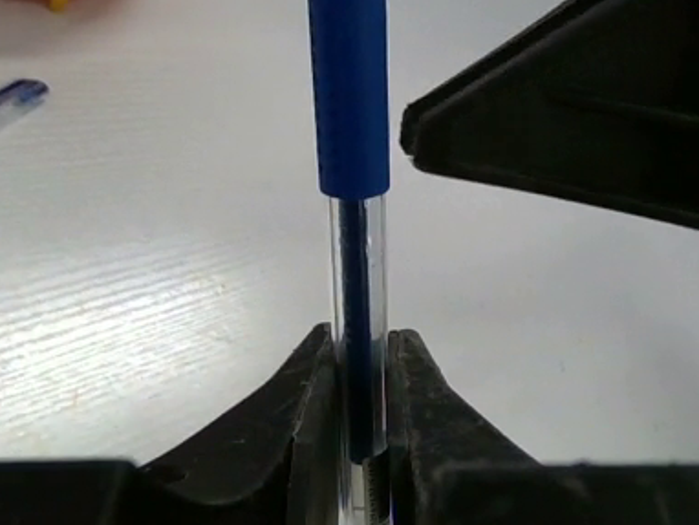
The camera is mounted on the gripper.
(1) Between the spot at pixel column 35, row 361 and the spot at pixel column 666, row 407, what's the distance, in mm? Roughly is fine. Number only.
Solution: 389
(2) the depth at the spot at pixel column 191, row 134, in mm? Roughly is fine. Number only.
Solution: 370
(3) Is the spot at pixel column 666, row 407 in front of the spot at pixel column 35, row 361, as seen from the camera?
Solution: no
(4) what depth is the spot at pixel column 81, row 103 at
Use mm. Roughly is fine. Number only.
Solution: 344
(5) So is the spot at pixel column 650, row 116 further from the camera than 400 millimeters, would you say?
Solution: no
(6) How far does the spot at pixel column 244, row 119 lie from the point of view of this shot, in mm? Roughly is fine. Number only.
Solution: 394
